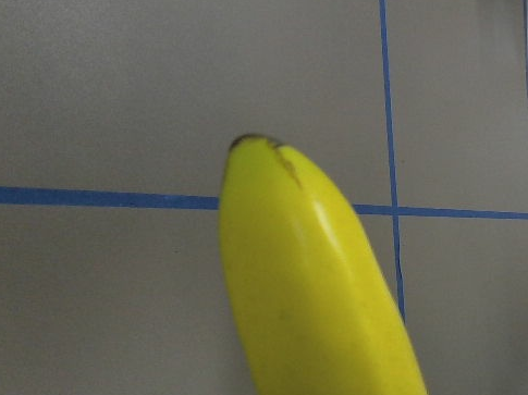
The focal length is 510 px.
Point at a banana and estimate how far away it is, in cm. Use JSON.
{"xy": [327, 344], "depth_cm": 12.5}
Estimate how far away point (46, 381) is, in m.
0.297
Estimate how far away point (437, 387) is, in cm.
58.5
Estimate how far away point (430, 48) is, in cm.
64.5
